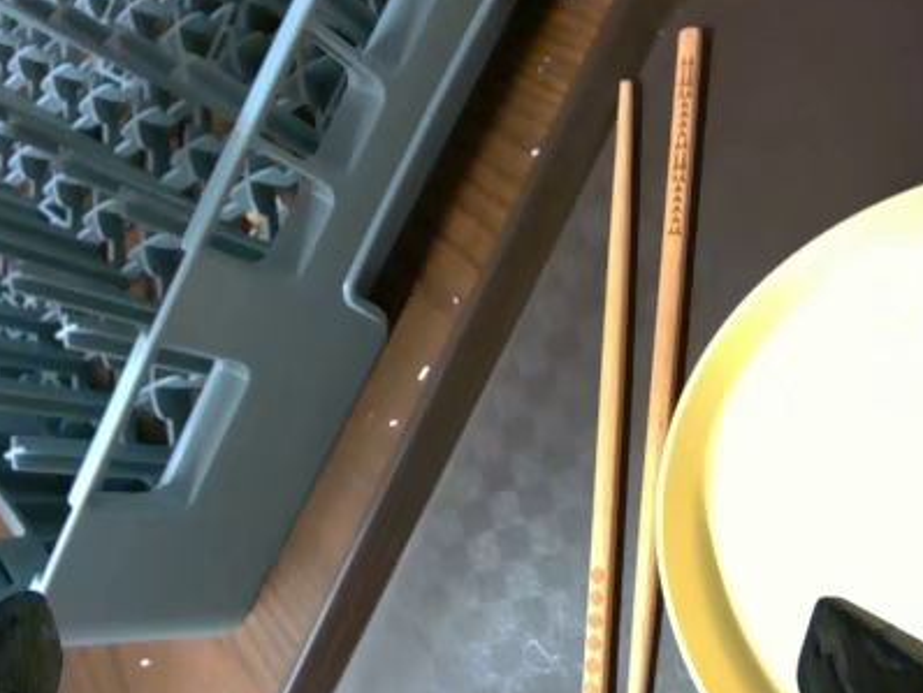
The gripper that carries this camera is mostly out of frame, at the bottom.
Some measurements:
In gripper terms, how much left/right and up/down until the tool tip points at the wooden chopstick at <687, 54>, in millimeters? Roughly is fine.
Right 90mm; up 68mm
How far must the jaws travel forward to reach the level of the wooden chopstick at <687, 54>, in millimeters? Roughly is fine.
207mm
